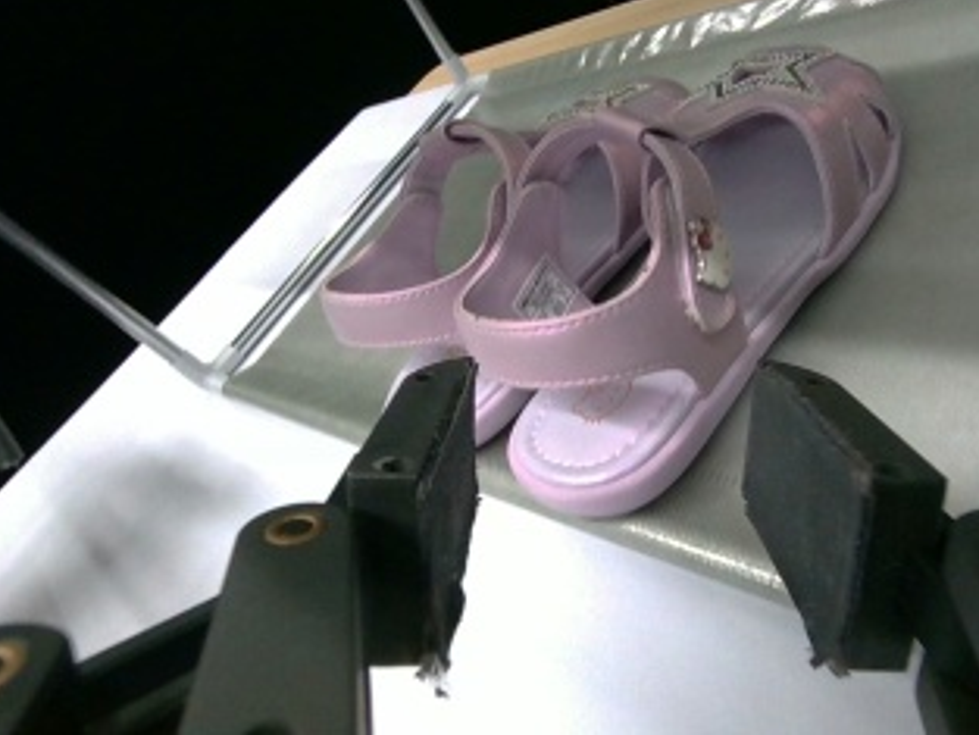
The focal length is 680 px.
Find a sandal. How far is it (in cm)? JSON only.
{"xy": [771, 154], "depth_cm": 23.6}
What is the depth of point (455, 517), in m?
0.083
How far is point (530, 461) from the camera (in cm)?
17.7
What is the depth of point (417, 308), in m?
0.187
